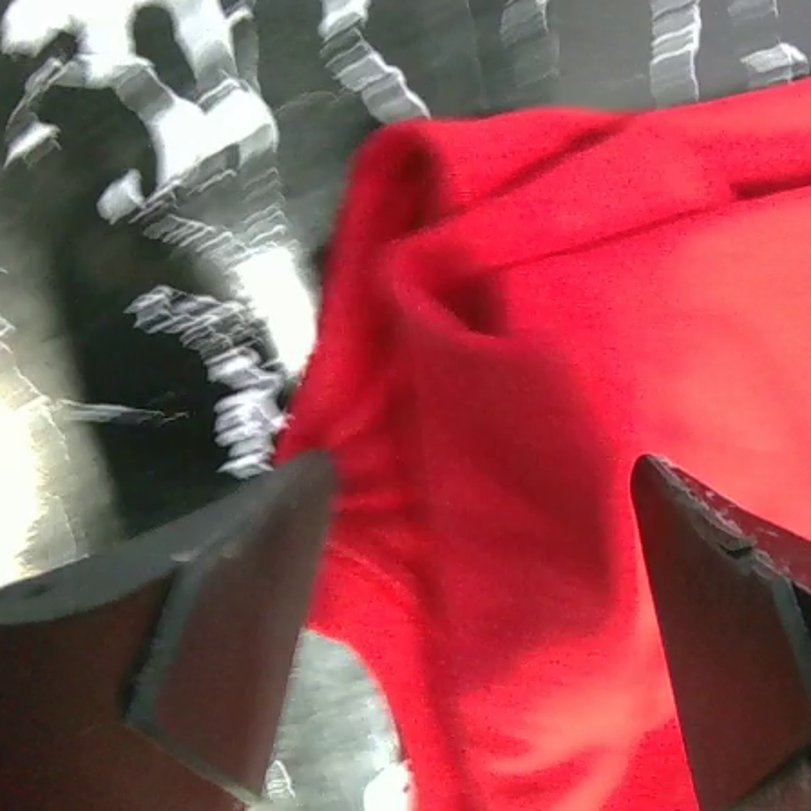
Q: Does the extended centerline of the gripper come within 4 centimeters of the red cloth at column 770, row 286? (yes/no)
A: no
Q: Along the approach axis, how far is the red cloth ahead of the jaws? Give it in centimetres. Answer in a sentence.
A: Along the tool axis, the red cloth sits beyond the tool tip by 4.8 centimeters.
